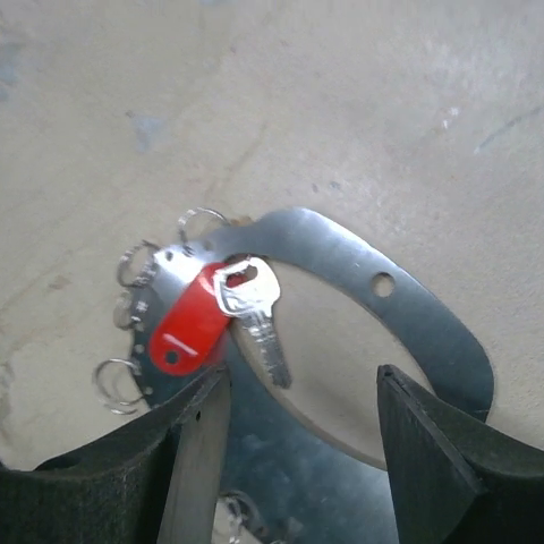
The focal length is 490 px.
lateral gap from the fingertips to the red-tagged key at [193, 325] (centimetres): left: 4
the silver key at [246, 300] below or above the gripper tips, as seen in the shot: above
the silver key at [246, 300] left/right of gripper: left
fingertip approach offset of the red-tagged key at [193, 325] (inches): 2
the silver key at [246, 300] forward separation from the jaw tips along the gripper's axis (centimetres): 6
